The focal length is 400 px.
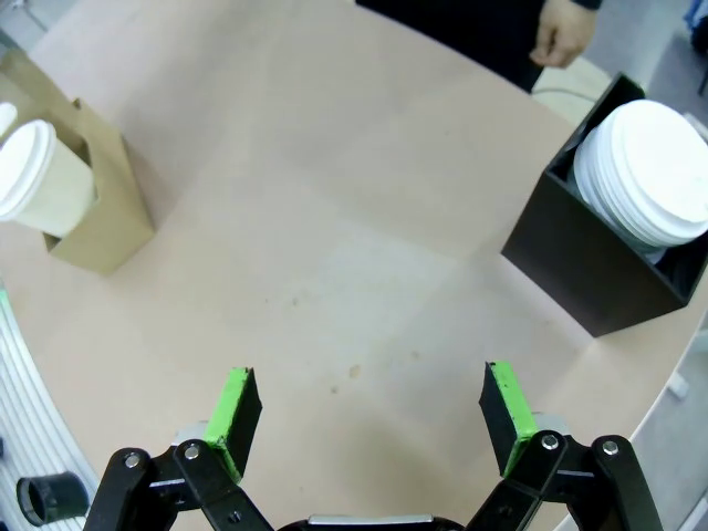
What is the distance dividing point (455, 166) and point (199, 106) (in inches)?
11.81

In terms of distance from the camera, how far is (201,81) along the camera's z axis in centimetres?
43.4

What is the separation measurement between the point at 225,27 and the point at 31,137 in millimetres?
327

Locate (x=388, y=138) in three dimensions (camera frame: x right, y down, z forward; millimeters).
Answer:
(33, -129, 368)

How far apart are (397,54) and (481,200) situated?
0.639 feet

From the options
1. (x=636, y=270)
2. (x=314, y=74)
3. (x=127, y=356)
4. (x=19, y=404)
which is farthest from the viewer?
(x=19, y=404)

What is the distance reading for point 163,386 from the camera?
0.344 m

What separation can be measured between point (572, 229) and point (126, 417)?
0.416 metres

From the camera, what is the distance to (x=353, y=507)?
29.1 cm

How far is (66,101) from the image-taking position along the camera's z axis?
0.318m

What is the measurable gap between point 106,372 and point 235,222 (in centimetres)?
21.1

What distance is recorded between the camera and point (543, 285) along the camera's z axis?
30.2cm

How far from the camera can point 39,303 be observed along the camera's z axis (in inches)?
15.70

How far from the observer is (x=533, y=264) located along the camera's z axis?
291mm

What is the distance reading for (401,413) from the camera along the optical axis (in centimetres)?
30.5

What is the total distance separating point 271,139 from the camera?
0.390 metres

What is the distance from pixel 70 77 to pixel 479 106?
658mm

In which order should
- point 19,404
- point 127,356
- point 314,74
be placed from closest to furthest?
point 127,356, point 314,74, point 19,404

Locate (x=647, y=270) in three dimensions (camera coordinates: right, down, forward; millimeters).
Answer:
(153, -2, 171)

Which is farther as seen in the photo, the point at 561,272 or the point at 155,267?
the point at 155,267

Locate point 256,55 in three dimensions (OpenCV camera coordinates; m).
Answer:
(-0.119, -0.264, 0.429)

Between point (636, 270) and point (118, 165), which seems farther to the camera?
point (118, 165)

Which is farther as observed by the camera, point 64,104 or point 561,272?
point 64,104
